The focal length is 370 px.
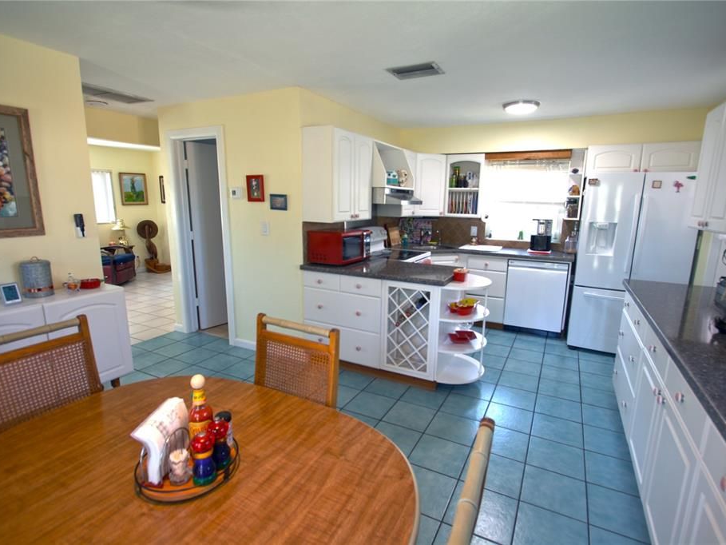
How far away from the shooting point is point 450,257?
433 cm

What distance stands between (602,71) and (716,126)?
824 mm

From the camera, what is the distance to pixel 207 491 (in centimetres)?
98

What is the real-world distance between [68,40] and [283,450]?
2.70 m

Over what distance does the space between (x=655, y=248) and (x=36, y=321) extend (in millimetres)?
4730

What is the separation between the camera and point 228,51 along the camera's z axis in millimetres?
2377

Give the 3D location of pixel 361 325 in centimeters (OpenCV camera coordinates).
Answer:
(-1, 45, 318)

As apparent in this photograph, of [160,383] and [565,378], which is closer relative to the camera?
[160,383]

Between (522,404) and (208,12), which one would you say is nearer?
(208,12)

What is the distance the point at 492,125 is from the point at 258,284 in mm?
3230

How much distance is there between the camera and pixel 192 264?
4141mm

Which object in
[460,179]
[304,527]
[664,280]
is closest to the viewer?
[304,527]

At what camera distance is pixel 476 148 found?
449 centimetres

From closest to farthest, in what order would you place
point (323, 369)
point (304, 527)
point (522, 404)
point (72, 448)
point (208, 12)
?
point (304, 527) < point (72, 448) < point (323, 369) < point (208, 12) < point (522, 404)

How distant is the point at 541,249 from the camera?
419 centimetres

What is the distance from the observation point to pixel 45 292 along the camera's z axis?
240 cm

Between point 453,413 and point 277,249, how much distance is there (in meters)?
2.06

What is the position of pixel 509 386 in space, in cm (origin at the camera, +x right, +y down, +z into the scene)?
(121, 93, 301)

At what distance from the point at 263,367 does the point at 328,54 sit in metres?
1.96

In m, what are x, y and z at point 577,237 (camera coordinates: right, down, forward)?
(2.42, -0.39, 4.12)

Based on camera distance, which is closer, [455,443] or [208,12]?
[208,12]

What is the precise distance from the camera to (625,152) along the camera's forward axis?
3685mm

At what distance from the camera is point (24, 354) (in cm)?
141
